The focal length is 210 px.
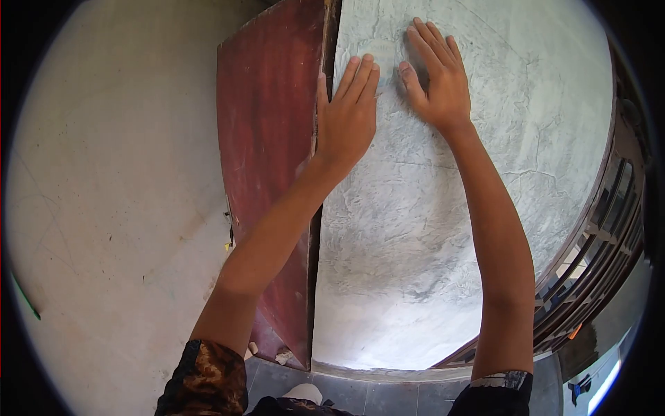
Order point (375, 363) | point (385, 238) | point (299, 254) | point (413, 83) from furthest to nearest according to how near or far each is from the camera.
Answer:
1. point (375, 363)
2. point (299, 254)
3. point (385, 238)
4. point (413, 83)

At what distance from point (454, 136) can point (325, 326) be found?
702 millimetres

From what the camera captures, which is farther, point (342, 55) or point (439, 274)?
point (439, 274)

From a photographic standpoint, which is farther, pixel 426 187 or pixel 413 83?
pixel 426 187

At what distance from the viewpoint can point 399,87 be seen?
256 mm

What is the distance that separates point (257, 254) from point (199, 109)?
1.26 m

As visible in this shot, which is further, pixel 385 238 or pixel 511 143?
pixel 385 238

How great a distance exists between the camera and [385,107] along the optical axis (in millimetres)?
278

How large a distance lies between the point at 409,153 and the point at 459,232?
0.20m

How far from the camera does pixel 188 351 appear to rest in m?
0.17

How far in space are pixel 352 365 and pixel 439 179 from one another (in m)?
1.05

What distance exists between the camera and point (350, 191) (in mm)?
372

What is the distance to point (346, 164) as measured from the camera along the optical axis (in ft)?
0.92

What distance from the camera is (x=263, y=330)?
1.44 meters

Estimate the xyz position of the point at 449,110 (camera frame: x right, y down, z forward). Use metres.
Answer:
(0.150, -0.131, 0.219)

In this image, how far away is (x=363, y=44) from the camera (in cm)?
22.6

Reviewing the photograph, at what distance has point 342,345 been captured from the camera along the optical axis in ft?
2.51

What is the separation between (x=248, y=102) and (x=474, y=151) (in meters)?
0.56

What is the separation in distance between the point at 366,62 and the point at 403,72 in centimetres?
5.9

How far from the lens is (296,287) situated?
0.64 meters

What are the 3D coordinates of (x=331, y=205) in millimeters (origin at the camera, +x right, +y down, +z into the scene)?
(-1, -15, 396)

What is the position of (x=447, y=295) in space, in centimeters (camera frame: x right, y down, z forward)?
(30.6, 21.7, 47.4)

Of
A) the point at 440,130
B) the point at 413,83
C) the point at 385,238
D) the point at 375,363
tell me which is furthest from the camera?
the point at 375,363
